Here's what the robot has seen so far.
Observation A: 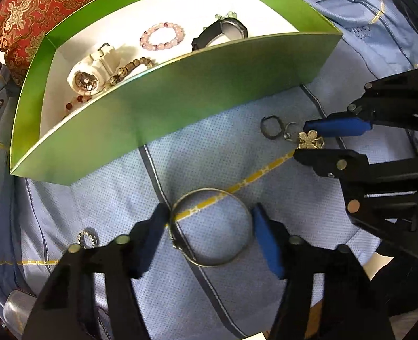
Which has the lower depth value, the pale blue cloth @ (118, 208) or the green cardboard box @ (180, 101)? the green cardboard box
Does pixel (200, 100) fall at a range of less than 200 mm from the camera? yes
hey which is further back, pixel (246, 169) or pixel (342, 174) pixel (246, 169)
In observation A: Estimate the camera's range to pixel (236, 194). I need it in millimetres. about 127 mm
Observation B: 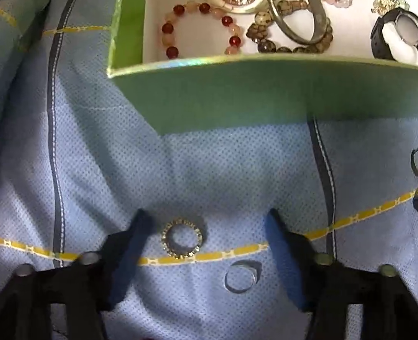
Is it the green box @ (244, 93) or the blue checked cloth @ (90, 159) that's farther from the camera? the blue checked cloth
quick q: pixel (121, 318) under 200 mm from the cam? yes
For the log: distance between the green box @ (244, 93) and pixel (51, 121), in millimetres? about 121 mm
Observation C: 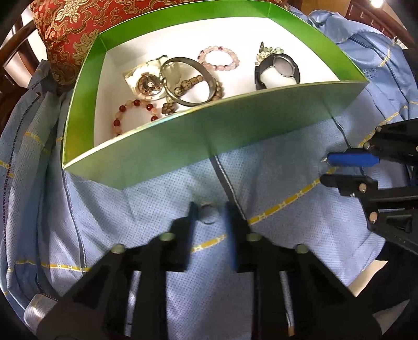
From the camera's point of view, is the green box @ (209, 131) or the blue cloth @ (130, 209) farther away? the blue cloth
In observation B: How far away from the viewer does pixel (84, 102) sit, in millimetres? about 127 mm
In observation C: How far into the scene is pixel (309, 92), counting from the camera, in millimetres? about 86 mm
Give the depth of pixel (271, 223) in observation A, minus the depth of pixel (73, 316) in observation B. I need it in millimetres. 45 mm
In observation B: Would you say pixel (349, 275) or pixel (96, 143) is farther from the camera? pixel (96, 143)
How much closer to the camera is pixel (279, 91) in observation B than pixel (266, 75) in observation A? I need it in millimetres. 22 mm
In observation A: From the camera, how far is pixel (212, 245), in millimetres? about 119 mm
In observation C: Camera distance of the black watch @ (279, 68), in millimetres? about 164 mm
